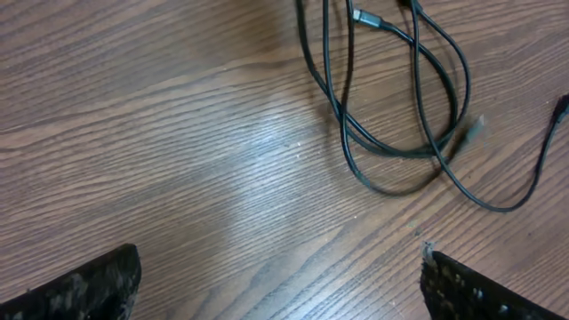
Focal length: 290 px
Q1. Determine whether the spot at pixel [47, 79] or the spot at pixel [461, 99] is closer to the camera. Answer in JSON.
A1. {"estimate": "spot at pixel [47, 79]"}

Q2. Depth of the spot at pixel [37, 161] from the viewer? Measure in millimetres. Answer in JSON.
A2. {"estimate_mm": 205}

Q3. The spot at pixel [421, 87] closer than 100 millimeters to the lens? Answer in JSON.
A3. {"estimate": false}

Q4. What distance separates the spot at pixel [383, 157] from the camera? Measure in millimetres. Answer in JSON.
A4. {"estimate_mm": 264}

Q5. what depth is the spot at pixel [245, 188] at
Measure in millimetres. Answer in JSON.
A5. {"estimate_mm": 235}

Q6. Say the depth of the spot at pixel [316, 188]. Measure in millimetres. Answer in JSON.
A6. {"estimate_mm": 248}

Q7. How far from the spot at pixel [37, 161] is the spot at pixel [316, 188]? Measure in millimetres. Answer in JSON.
A7. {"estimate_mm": 210}

